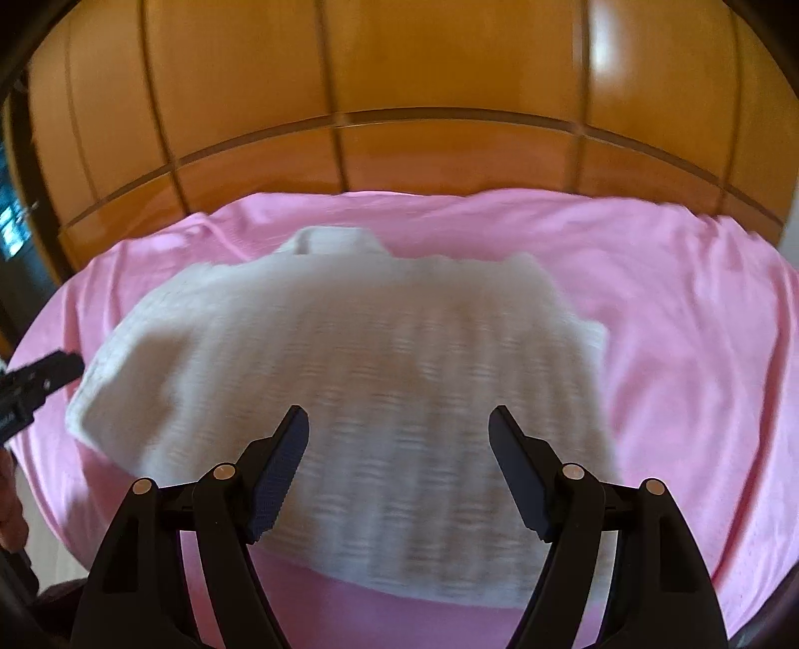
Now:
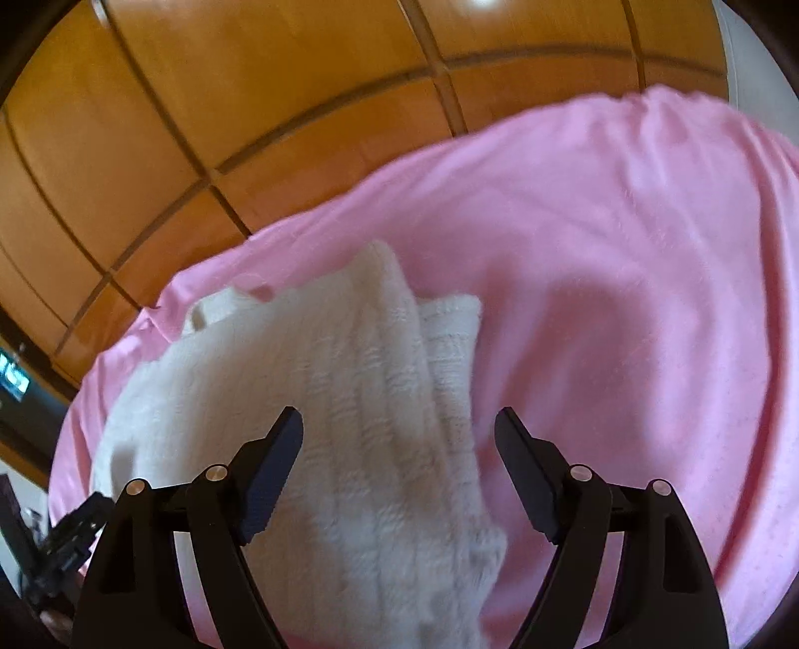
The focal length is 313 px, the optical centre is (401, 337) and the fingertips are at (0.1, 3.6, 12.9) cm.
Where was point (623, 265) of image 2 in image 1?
[684, 347]
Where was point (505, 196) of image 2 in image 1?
[609, 261]
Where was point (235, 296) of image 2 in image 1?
[366, 239]
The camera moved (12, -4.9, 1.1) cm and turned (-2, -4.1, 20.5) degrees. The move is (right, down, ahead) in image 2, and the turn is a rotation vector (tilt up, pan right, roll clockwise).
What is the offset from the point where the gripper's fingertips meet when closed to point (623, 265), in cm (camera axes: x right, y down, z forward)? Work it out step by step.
Match in image 1: (684, 347)
Lens distortion: too large to triangulate
Depth by eye ≈ 19.1 cm
Right of the camera ≈ 17.2 cm
Down from the camera ≈ -5.5 cm
From the fingertips = (right, down, depth) − fingertips = (17.2, -5.5, 19.1) − (0.1, 3.6, 12.9) = (17.1, -9.1, 6.2) cm
Is that point where the fingertips would close? no
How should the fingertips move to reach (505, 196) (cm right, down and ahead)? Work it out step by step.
Match in image 1: (609, 261)
Lens distortion: too large to triangulate
Depth by eye ≈ 27.2 cm
Right of the camera ≈ 10.2 cm
Down from the camera ≈ -13.8 cm
From the fingertips = (right, down, depth) − fingertips = (10.2, -13.8, 27.2) − (0.1, 3.6, 12.9) = (10.1, -17.4, 14.3) cm
Is that point where the fingertips would close? no
